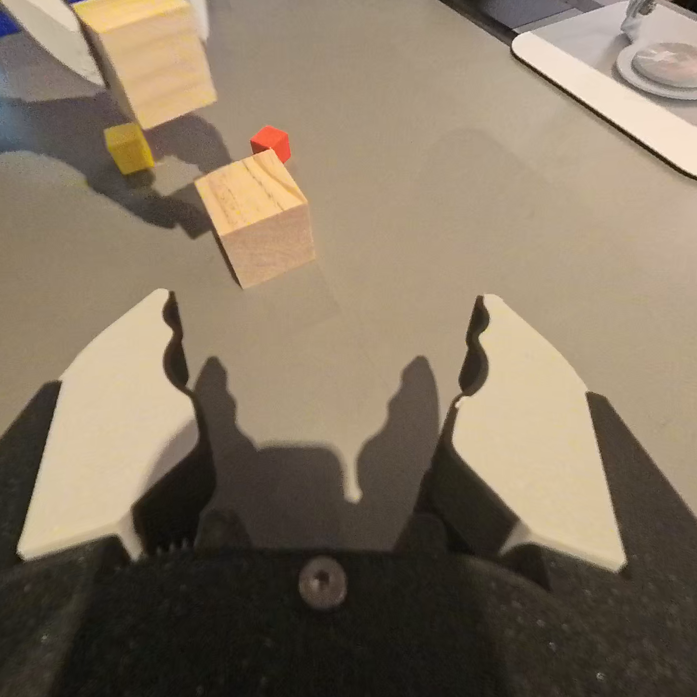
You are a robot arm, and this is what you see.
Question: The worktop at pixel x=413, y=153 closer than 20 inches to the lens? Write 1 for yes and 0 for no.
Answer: 1

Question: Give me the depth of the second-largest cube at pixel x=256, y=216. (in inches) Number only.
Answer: 8

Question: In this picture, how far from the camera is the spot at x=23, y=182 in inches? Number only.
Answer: 11

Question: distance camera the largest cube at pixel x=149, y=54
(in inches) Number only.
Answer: 6

